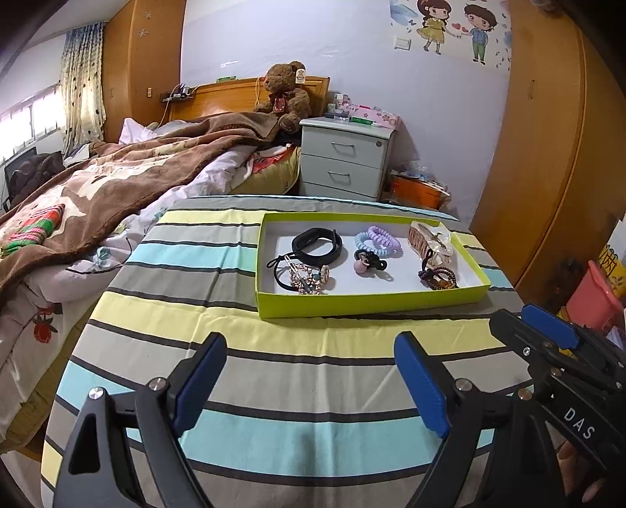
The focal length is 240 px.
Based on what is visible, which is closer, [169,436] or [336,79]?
[169,436]

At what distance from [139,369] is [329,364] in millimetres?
172

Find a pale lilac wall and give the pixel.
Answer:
[273,35]

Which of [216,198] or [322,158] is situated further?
[322,158]

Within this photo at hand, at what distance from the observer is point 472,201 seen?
1.207 m

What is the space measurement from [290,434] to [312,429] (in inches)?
0.63

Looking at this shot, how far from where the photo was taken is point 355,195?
105.7 cm

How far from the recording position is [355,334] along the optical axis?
217 mm

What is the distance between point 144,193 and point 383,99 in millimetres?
1301

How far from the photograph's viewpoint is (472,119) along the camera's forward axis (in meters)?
0.941

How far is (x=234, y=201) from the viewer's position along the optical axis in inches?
15.99

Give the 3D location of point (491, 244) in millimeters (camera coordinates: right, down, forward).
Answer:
(850, -115, 888)

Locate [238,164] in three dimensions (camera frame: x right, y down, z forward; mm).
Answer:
(-263, -386, 805)

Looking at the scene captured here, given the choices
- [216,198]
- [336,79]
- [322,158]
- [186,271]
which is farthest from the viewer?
[336,79]

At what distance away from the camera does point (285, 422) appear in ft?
0.494

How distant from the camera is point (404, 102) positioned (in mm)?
1058

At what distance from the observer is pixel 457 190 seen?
1.219 metres

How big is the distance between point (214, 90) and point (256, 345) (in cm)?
193.5
